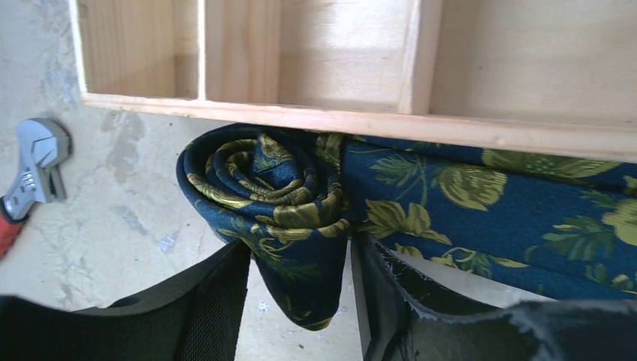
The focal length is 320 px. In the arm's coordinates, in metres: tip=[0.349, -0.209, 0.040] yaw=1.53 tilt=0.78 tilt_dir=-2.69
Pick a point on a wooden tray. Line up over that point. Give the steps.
Wooden tray: pixel (505, 74)
Where the gripper would land: (306, 238)
Offset right in the image ≈ 0.075 m
Offset up in the image ≈ 0.070 m
Image right, in the arm's axes = (cos(yaw), sin(yaw)) = (cos(1.53), sin(1.53)) = (0.041, 0.999)
Image up, in the arm's axes = (-sin(yaw), cos(yaw)) = (-0.999, 0.041)
Move = offset right * image right + offset up * image up = 0.075 * (0.041, 0.999) + 0.070 * (-0.999, 0.041) = (-0.067, 0.078) m
Target = tip + move = (0.349, -0.209) + (-0.067, 0.078) = (0.282, -0.131) m
Distance to move = sqrt((-0.067)^2 + 0.078^2) = 0.103 m
Lined up to begin with (within 0.02 m)? 0.103 >= 0.02, so no
